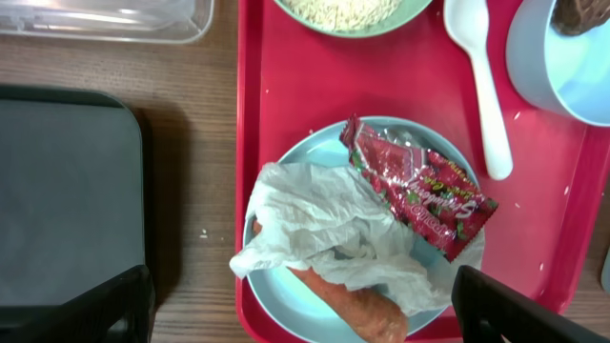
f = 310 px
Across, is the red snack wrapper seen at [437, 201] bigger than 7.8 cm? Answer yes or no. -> no
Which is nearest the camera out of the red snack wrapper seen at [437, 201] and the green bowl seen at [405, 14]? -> green bowl
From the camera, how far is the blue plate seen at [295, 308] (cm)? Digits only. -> 24.6
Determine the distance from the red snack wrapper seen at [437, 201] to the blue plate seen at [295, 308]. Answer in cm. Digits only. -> 13.8
